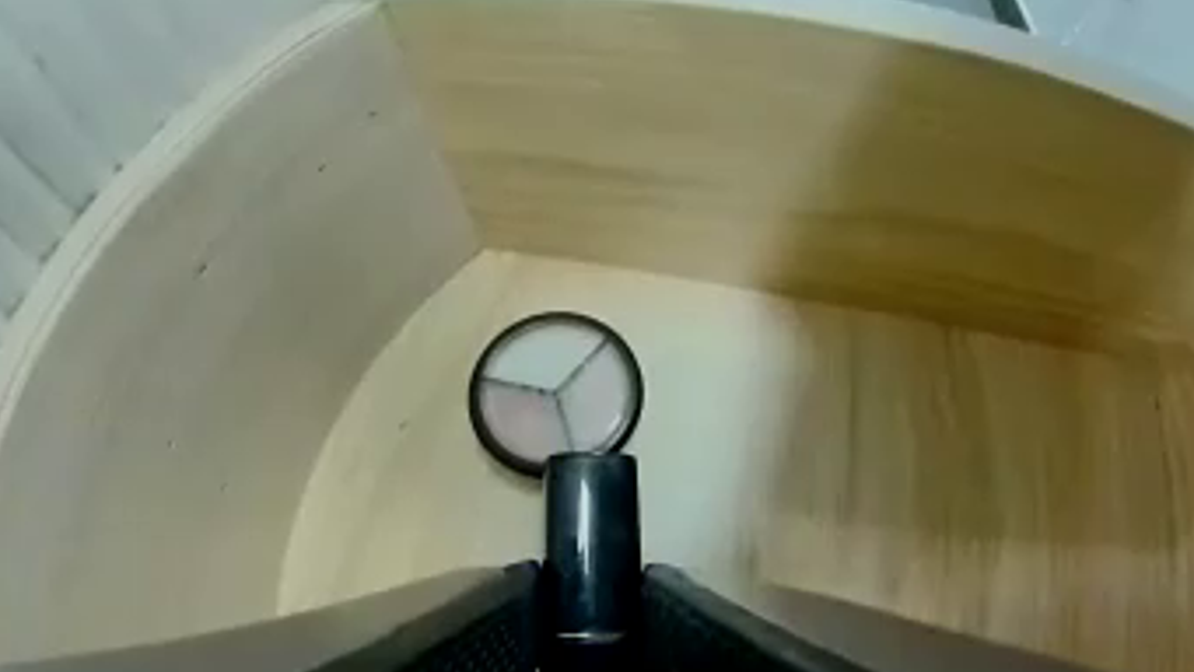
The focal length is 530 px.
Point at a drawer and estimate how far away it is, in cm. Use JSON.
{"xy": [982, 449], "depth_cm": 14.4}
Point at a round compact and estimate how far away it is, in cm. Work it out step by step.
Location: (558, 397)
Edge pixels: (470, 420), (635, 361)
Apparent size = sqrt((635 - 470)**2 + (420 - 361)**2) = 175 px
Real size ~ 5.0 cm
Distance from the camera = focal length * real size / apparent size = 530 * 5.0 / 175 = 15.1 cm
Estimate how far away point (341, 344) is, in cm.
15.1
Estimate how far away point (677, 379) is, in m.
0.164
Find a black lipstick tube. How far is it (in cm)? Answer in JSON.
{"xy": [586, 621], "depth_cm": 10.6}
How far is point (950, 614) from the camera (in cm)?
12.5
